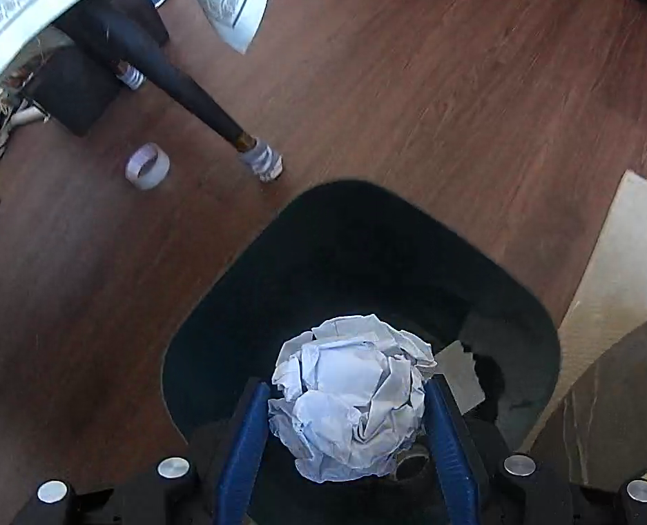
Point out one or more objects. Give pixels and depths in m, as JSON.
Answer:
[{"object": "crumpled white paper ball", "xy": [354, 408], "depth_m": 0.116}, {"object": "open dark green trash bin", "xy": [277, 280], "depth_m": 0.342}, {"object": "tape roll", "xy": [146, 166], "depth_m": 0.741}, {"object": "low shelf", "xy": [623, 404], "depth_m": 0.307}]

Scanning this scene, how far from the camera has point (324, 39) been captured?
0.787 metres

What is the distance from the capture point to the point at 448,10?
74.0 centimetres

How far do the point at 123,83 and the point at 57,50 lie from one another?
0.213 meters

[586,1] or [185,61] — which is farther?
[185,61]

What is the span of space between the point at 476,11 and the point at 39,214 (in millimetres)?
1076

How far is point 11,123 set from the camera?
3.562 feet

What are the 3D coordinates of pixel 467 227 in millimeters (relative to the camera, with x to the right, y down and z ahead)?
(196, -49, 557)

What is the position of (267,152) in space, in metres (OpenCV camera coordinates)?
(-0.087, -0.169, 0.636)

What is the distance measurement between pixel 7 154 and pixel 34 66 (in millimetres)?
480

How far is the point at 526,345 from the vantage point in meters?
0.272

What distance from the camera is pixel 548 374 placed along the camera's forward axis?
8.93 inches

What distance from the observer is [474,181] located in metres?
0.580

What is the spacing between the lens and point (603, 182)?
1.712 feet

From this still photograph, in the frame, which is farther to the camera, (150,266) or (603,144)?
(150,266)

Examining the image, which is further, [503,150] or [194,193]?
[194,193]

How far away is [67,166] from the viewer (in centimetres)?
88.2

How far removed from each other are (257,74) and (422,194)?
0.448 m
